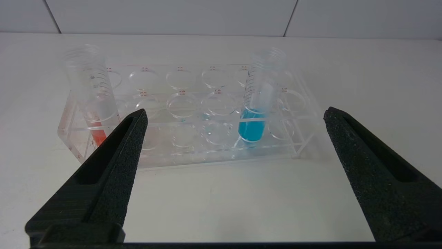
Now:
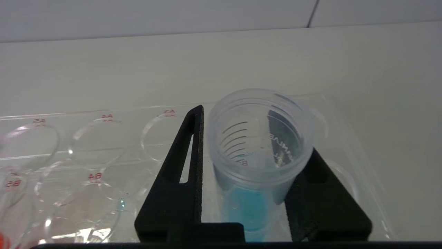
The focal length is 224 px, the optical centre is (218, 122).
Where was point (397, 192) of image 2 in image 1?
[319, 125]
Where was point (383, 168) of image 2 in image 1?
[312, 114]
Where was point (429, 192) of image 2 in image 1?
hidden
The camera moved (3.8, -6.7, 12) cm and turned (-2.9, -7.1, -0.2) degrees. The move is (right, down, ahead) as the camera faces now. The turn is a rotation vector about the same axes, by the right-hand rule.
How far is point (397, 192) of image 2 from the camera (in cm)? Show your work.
Same point in image 1: (319, 125)
Lens distortion: small
Without the rotation = (319, 125) rotated by (2.9, 7.1, 0.2) degrees = (355, 114)
Shift in y = 114 - 192 = -78 px
Pixels from centre = 114 - 122 = -8 px
Depth = (focal length · move down - pixels from centre · move ahead) / shift = (224 · (-6.7) - (-8) · 12) / (-78) = (-1500.8 - (-96)) / (-78) = -1404.8 / (-78) = 18.0 cm
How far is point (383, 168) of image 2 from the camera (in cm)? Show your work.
Same point in image 1: (312, 114)
Lens distortion: small
Without the rotation = (312, 114) rotated by (2.9, 7.1, 0.2) degrees = (347, 102)
Shift in y = 102 - 168 = -66 px
Pixels from centre = 102 - 122 = -20 px
Depth = (focal length · move down - pixels from centre · move ahead) / shift = (224 · (-6.7) - (-20) · 12) / (-66) = (-1500.8 - (-240)) / (-66) = -1260.8 / (-66) = 19.1 cm
